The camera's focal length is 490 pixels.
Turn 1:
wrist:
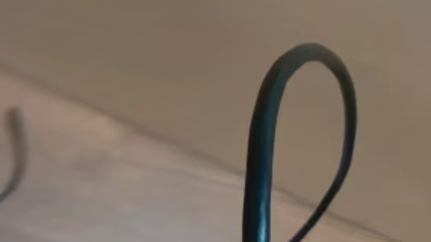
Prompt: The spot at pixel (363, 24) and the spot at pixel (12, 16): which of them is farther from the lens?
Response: The spot at pixel (12, 16), by depth.

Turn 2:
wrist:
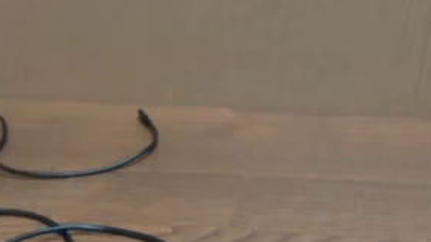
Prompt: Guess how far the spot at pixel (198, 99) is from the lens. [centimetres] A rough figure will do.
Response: About 64 cm.

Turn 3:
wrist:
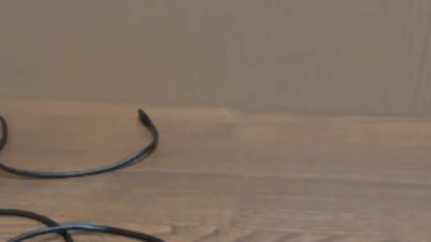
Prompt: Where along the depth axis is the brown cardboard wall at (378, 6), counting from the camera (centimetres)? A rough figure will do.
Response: Roughly 56 cm from the viewpoint.

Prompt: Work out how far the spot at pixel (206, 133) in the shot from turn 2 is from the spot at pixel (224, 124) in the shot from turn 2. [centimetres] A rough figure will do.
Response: I'd say 3 cm.

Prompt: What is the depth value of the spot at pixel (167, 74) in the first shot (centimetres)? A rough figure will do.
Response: 53 cm, roughly.

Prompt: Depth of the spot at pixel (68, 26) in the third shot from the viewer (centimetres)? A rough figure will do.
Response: It's roughly 63 cm from the lens.

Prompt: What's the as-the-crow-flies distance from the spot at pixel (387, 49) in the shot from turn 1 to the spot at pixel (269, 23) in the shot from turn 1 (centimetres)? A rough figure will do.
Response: I'd say 11 cm.

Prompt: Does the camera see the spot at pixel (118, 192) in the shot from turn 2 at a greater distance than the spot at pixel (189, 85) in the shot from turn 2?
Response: no

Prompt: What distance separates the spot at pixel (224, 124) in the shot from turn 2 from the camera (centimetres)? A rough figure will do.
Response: Looks like 58 cm.

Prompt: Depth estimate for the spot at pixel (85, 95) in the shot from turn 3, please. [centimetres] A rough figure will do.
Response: Close to 66 cm.

